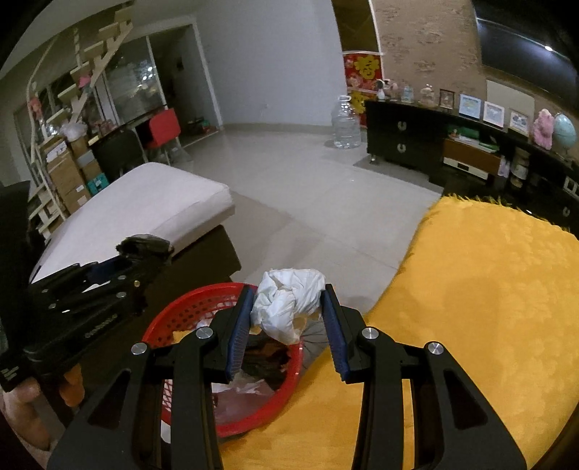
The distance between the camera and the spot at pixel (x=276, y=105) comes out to 2251 mm.
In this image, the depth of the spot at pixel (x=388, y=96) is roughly 1070 mm.
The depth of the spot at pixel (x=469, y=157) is 863 mm.
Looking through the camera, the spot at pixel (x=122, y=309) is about 100 mm away.
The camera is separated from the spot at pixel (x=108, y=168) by 1632 mm.
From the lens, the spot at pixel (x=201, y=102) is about 3230 mm away.
